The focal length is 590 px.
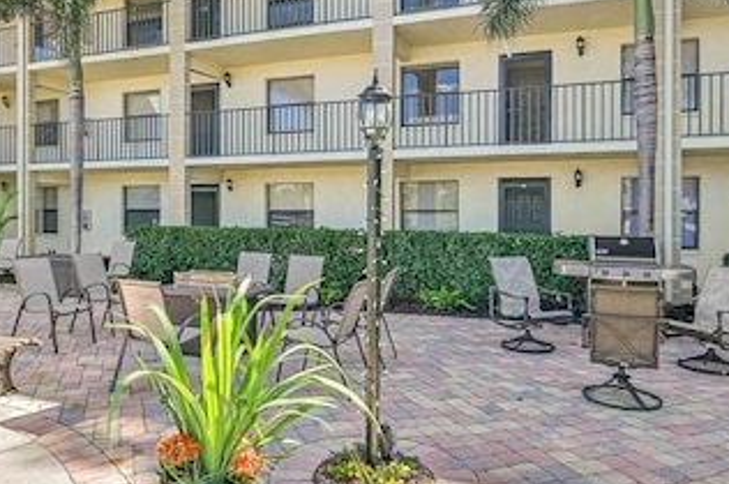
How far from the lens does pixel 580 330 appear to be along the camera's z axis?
9.37m

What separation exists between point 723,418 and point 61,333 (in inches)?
324

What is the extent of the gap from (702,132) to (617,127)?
152 centimetres

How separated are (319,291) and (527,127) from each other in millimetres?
6505

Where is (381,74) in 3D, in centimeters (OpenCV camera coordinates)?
(32, -369, 1288)

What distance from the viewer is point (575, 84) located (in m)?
12.6

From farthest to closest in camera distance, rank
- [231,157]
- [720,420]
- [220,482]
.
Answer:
[231,157] → [720,420] → [220,482]

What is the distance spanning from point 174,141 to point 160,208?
329 centimetres

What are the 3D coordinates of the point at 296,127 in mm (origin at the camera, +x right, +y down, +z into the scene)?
(-1834, -3002, 15210)

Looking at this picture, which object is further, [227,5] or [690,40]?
[227,5]

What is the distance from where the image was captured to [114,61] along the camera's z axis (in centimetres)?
1505

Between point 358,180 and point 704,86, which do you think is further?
point 358,180

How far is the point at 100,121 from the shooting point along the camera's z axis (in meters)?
16.5

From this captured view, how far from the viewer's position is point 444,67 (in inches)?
564

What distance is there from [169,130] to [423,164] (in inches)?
251

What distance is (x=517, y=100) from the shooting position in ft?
44.7

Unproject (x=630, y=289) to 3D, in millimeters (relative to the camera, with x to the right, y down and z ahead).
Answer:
(2412, 417, 5653)

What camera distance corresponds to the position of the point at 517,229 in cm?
1394

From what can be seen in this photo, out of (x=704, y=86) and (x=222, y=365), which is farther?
(x=704, y=86)

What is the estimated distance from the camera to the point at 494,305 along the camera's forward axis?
9115 millimetres

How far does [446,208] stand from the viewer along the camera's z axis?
574 inches

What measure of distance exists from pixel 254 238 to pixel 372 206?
8.66 metres

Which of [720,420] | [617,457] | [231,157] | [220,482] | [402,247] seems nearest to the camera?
[220,482]
